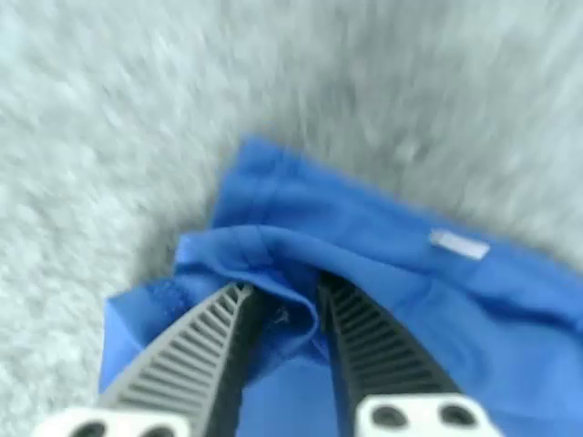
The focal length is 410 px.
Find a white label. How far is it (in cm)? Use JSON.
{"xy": [457, 244], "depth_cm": 14.2}
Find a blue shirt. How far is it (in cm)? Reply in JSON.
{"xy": [383, 274], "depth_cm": 13.6}
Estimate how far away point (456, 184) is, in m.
0.15
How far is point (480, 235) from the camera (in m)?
0.15
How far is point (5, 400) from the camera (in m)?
0.16
